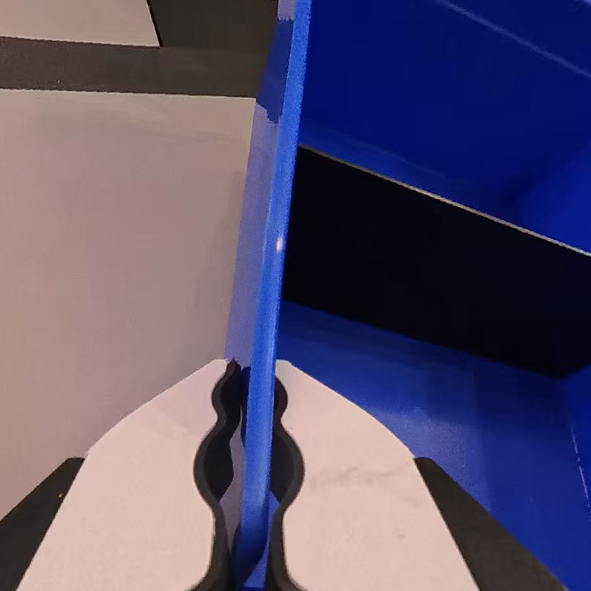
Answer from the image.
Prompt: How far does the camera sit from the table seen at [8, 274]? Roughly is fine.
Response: About 236 millimeters.

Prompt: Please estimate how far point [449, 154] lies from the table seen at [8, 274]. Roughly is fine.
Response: About 252 millimeters.

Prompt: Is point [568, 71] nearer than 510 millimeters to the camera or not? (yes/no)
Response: Yes.

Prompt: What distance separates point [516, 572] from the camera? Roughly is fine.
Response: About 69 millimeters.

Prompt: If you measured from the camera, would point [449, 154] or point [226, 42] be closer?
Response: Point [449, 154].

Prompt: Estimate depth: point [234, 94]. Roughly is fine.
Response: About 369 millimeters.

